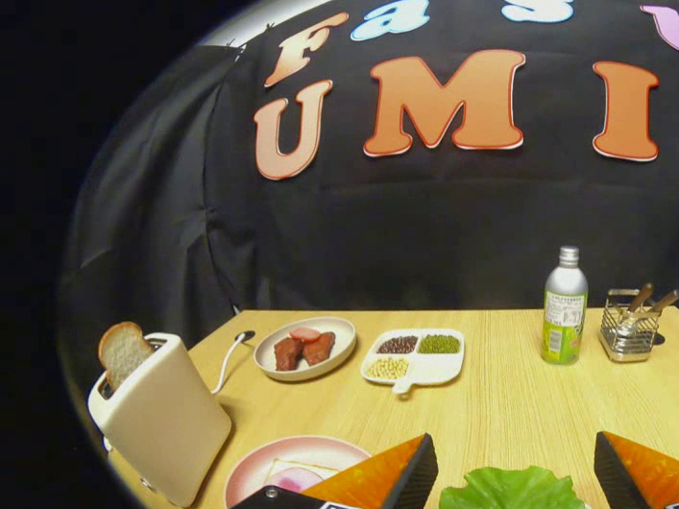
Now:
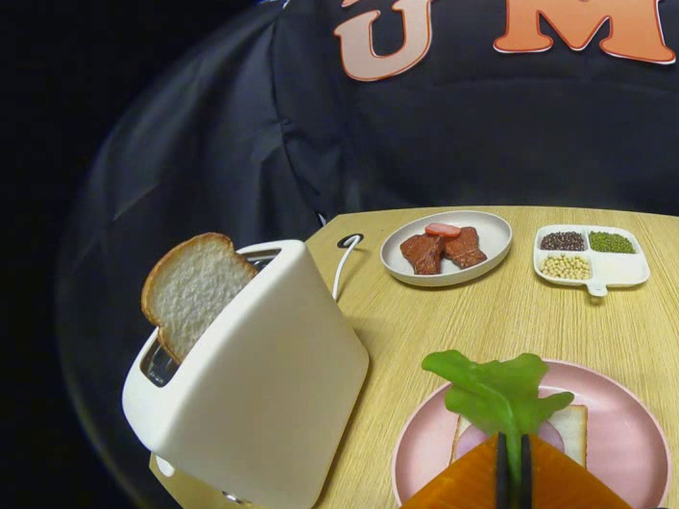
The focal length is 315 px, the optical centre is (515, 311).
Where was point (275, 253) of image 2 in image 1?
[163, 342]
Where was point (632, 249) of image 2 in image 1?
[457, 349]
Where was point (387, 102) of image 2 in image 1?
[285, 202]
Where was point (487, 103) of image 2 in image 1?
[360, 210]
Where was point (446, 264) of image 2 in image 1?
[302, 363]
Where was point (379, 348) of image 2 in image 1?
[242, 419]
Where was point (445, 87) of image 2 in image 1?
[329, 194]
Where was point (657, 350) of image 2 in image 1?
[442, 439]
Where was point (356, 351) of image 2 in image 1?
[220, 417]
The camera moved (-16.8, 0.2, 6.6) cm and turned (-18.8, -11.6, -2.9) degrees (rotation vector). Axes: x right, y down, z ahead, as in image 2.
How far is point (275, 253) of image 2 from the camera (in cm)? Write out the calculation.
Match in image 1: (163, 342)
Lens distortion: too large to triangulate
Estimated depth ≈ 19.2 cm
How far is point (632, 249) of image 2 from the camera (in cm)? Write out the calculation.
Match in image 1: (457, 349)
Lens distortion: too large to triangulate
Estimated depth ≈ 44.8 cm
